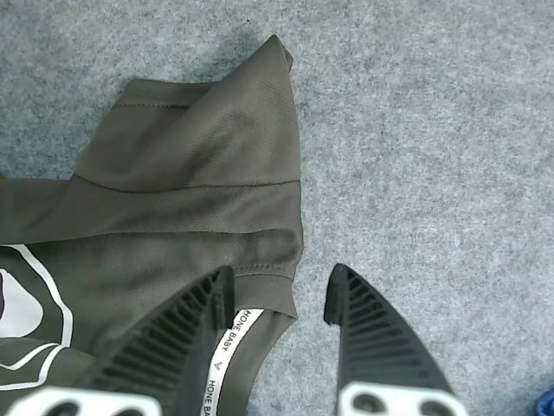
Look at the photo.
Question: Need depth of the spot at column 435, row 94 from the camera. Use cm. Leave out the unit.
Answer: 22.5

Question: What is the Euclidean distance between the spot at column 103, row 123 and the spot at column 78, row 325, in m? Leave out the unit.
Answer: 0.109

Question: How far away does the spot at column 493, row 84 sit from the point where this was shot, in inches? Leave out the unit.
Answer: 8.9

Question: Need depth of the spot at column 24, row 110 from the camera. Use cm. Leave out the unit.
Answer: 22.3

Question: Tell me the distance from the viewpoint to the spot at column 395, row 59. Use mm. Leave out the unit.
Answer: 225

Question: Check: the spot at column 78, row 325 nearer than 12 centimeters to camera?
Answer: No.

